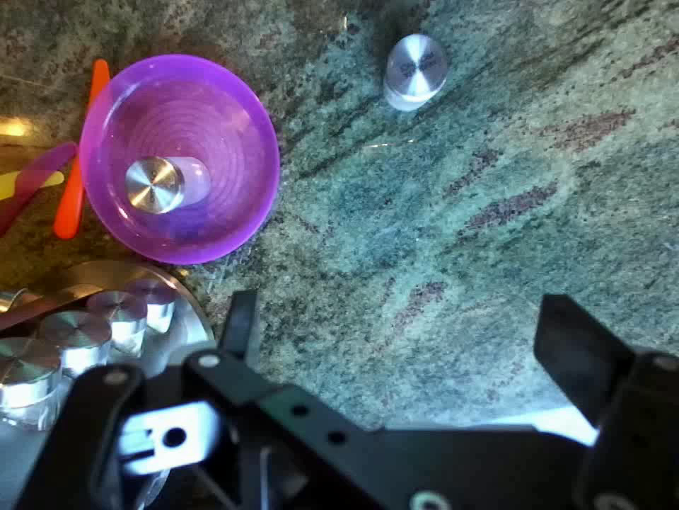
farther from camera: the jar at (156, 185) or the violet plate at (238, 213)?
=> It would be the violet plate.
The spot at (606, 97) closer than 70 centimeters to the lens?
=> yes
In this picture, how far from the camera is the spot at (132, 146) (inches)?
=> The spot at (132, 146) sits about 18.8 inches away.
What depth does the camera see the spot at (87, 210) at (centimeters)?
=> Approximately 49.2 centimeters.
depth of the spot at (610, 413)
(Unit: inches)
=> The depth is 3.8 inches.
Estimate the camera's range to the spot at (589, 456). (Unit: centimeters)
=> I'd say 8.2 centimeters.
